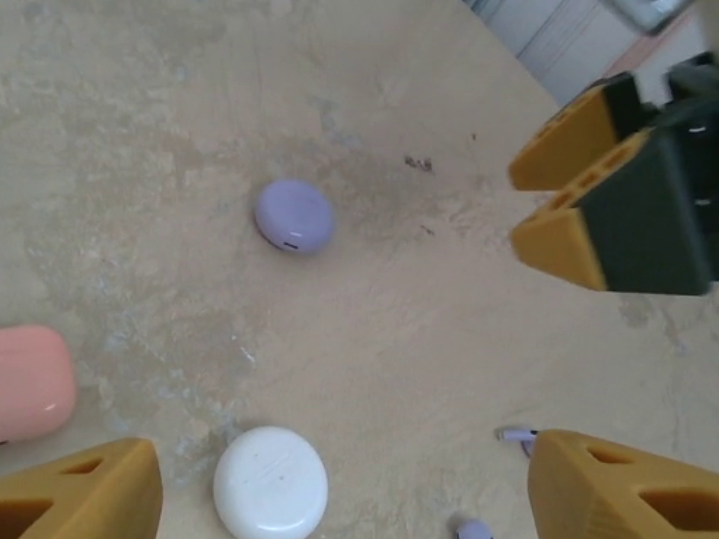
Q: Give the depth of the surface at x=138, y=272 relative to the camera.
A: Somewhere near 27.4 cm.
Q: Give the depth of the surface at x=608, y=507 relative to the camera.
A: Somewhere near 6.5 cm.
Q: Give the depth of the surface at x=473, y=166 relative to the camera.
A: Somewhere near 49.4 cm.
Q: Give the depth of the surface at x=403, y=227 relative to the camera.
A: Somewhere near 39.6 cm.
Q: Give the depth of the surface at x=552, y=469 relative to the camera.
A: Somewhere near 8.2 cm.
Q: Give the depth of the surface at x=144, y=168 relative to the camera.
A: Somewhere near 31.3 cm.
